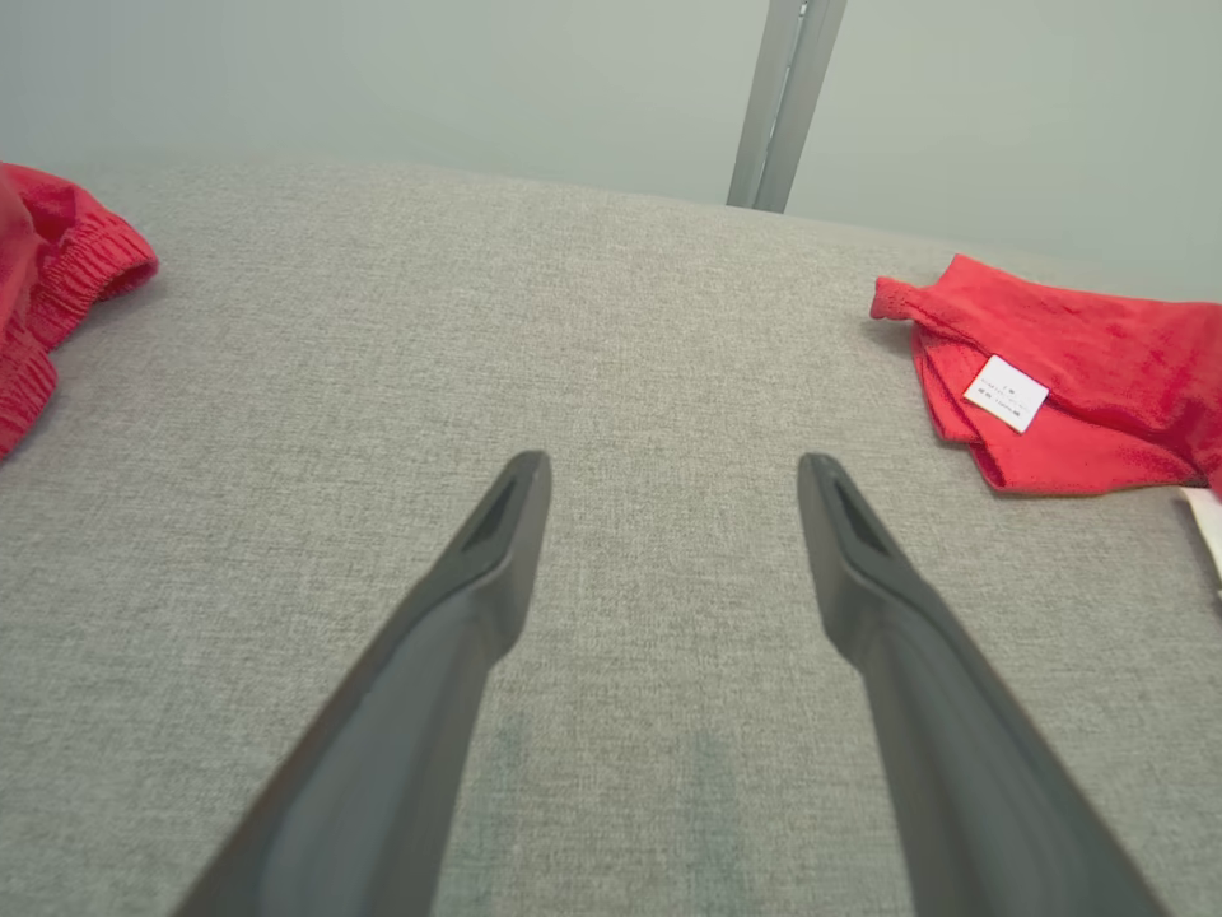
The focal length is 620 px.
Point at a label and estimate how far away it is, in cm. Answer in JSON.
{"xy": [1006, 394], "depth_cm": 24.6}
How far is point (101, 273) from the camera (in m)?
0.217
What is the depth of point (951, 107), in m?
0.666
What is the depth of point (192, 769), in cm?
13.3
